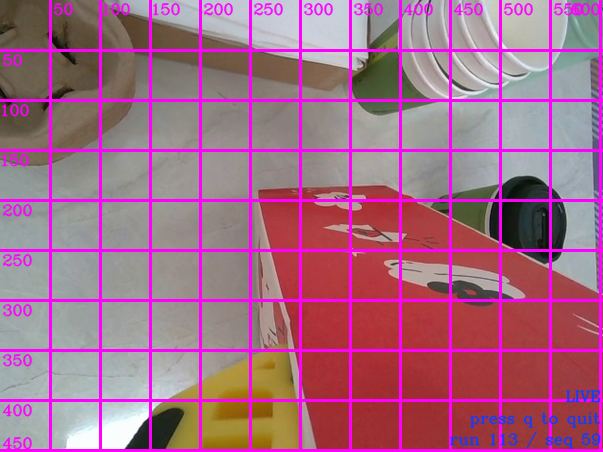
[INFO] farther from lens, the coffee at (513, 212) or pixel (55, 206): coffee at (513, 212)
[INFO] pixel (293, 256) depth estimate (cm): 13.4
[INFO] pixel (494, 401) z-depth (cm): 6.1
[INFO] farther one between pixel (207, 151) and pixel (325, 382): pixel (207, 151)
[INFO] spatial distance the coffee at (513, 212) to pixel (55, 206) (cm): 37.0
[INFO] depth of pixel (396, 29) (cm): 29.3
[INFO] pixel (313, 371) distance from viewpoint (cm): 7.4
